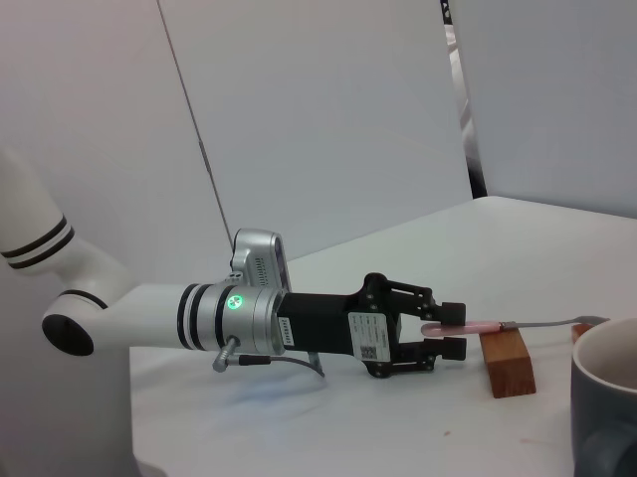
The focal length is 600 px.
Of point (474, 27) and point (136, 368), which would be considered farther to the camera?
point (474, 27)

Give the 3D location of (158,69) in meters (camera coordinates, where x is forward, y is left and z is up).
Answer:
(0.800, 0.220, 0.226)

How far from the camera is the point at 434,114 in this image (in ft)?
3.08

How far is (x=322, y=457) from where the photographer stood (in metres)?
0.42

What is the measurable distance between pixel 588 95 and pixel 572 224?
0.16 meters

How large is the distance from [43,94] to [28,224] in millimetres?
327

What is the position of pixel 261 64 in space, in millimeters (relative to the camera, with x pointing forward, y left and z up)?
(839, 89, 244)

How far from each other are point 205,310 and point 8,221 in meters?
0.17

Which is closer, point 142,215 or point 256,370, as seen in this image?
point 256,370

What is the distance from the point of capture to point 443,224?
0.91m

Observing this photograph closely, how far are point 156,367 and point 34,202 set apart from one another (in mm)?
225

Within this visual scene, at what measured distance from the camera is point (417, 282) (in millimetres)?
696

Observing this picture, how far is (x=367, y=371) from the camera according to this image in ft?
1.71

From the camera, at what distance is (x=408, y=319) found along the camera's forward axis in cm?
60.4

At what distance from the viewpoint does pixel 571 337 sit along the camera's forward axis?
1.618 feet

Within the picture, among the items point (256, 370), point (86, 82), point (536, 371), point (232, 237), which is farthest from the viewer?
point (232, 237)

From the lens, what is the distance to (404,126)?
92.7cm

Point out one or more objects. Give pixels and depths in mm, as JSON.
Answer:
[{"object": "grey cup", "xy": [604, 398], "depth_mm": 271}]
